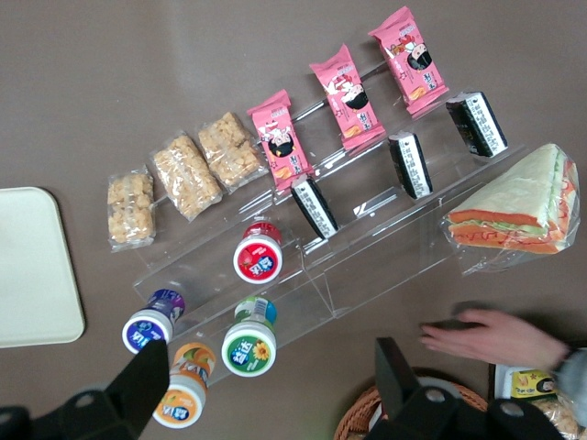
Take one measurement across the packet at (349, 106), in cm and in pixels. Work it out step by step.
Physical size ≈ 11.9 cm
Opposite edges: (329, 59), (365, 142)
Apparent size = √((365 − 329)² + (142 − 59)²) = 90 px
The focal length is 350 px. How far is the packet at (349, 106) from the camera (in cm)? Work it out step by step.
Distance from the camera = focal length × physical size ÷ apparent size = 350 × 11.9 ÷ 90 = 46.3 cm
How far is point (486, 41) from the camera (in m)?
0.506
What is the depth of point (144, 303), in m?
0.593
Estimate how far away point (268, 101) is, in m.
0.475
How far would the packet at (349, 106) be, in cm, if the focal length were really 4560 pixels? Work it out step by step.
Distance from the camera = focal length × physical size ÷ apparent size = 4560 × 11.9 ÷ 90 = 602.9 cm
